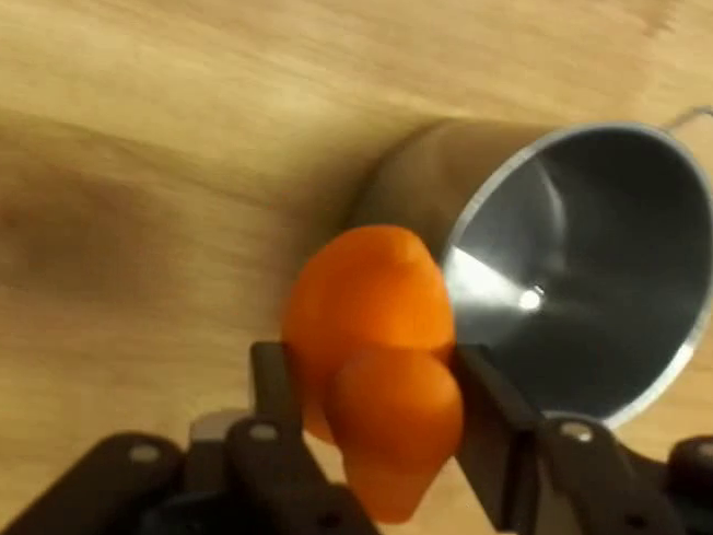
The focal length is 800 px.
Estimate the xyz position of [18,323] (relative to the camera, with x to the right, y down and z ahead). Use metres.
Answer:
(-0.105, 0.017, 0.236)

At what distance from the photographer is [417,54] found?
0.890 feet

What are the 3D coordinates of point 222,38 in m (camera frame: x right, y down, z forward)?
(-0.041, -0.069, 0.243)

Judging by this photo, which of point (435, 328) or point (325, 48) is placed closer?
point (435, 328)

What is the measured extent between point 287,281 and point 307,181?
0.113ft

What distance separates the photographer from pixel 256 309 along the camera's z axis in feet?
0.882

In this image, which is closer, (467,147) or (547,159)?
(467,147)

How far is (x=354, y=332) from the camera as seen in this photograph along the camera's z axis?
162mm

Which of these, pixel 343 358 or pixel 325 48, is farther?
pixel 325 48

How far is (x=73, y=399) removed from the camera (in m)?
0.249

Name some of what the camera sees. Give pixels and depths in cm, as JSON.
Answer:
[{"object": "cup", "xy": [615, 263], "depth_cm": 28.6}]

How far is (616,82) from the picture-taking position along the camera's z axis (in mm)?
306

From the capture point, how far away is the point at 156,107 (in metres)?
0.239

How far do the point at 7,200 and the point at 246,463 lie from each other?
150 millimetres

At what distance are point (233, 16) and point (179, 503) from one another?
0.171 meters

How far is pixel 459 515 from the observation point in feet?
1.075

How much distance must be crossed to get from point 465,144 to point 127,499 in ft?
0.545

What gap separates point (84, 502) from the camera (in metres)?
0.101
